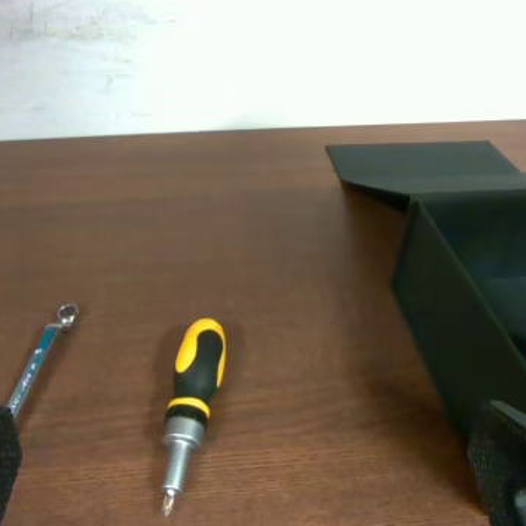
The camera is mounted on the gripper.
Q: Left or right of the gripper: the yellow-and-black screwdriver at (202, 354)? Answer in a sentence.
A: Relative to the end effector, the yellow-and-black screwdriver falls on the left.
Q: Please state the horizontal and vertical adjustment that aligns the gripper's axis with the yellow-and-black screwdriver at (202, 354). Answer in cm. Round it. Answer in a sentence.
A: Aligning the claw with the yellow-and-black screwdriver at (202, 354) in the tool frame takes 3 cm left and 11 cm down.
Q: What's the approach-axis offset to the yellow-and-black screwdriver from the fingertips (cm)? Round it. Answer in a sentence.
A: For the fingertips to be even with the yellow-and-black screwdriver, the arm must advance 17 cm.
